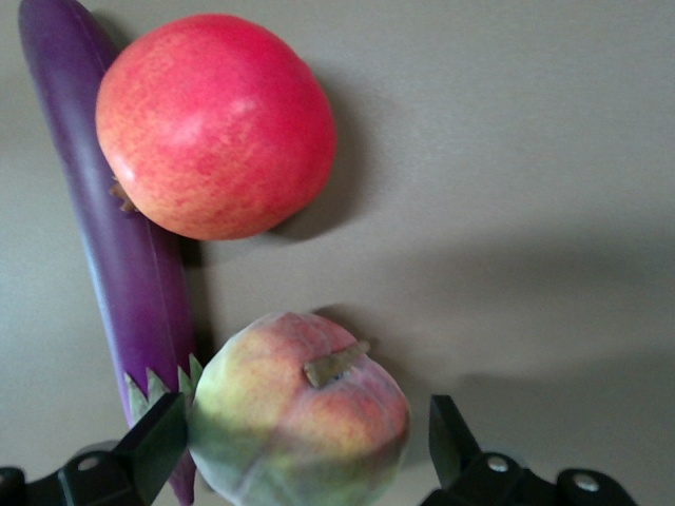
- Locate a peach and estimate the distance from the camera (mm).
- [301, 405], 133 mm
